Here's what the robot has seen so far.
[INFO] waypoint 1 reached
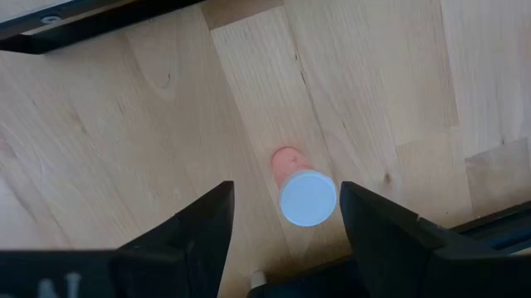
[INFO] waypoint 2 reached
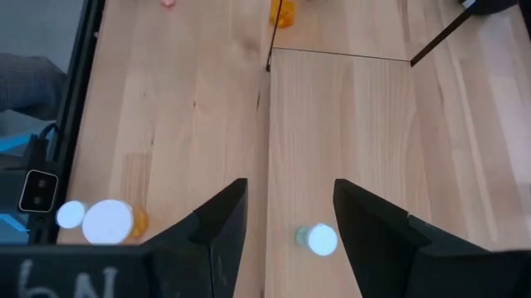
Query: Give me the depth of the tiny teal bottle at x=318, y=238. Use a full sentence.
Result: The depth at the tiny teal bottle at x=318, y=238 is 23.9 centimetres.
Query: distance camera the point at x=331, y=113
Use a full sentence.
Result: In camera coordinates, the point at x=331, y=113 has a depth of 34.4 centimetres.
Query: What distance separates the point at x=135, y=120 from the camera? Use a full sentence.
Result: Along the camera's viewing axis, the point at x=135, y=120 is 36.1 centimetres out.
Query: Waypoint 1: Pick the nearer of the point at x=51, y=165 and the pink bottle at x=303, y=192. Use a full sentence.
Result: Of the point at x=51, y=165 and the pink bottle at x=303, y=192, the camera is closer to the pink bottle at x=303, y=192.
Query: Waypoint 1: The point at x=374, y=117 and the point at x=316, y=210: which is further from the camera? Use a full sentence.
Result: Of the pair the point at x=374, y=117 and the point at x=316, y=210, the one farther out is the point at x=374, y=117.
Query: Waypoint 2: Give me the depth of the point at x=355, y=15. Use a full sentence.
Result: The point at x=355, y=15 is at a depth of 45.0 centimetres.
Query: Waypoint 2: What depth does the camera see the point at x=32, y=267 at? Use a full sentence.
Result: The camera is separated from the point at x=32, y=267 by 3.5 centimetres.
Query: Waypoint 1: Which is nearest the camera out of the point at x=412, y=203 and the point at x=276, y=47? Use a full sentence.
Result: Of the point at x=412, y=203 and the point at x=276, y=47, the camera is closer to the point at x=276, y=47.
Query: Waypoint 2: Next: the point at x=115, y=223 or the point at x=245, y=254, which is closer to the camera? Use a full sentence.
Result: Comparing the point at x=115, y=223 and the point at x=245, y=254, the smaller distance from the camera belongs to the point at x=115, y=223.
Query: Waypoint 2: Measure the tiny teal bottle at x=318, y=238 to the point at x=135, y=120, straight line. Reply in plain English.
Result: Straight-line distance, the tiny teal bottle at x=318, y=238 to the point at x=135, y=120: 27.7 centimetres.
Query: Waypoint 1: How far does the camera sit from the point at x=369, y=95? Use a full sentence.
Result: The picture puts the point at x=369, y=95 at a depth of 17.9 centimetres.
